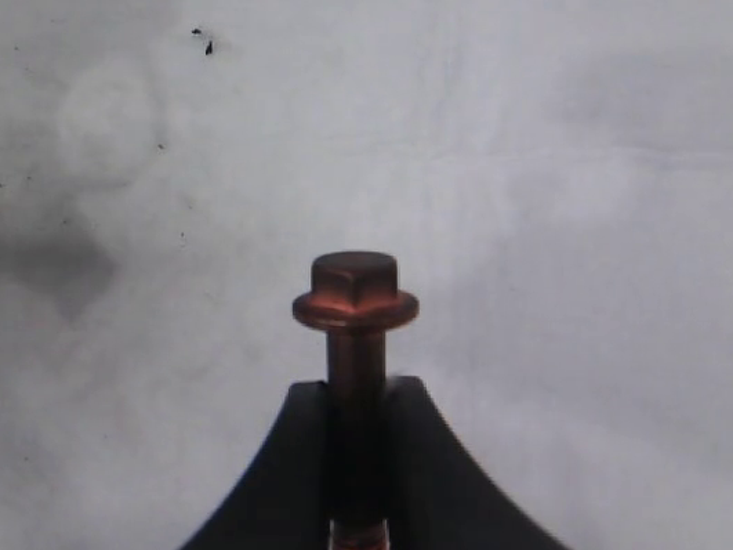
Judging by depth only, is pixel 374,466 nearer to the viewer than pixel 90,364? -> Yep.
Judging by depth only, is pixel 376,354 nearer to the viewer than pixel 447,375? -> Yep.
camera to pixel 195,499 distance pls -> Around 0.245 m.
From this vantage point, how far off is pixel 355,69? -> Around 0.267 m.
Quick check: how far is pixel 476,2 from pixel 90,364? -> Around 0.205 m.
Compute the norm of the vector from pixel 376,354 to pixel 195,499. -> Around 0.172 m.
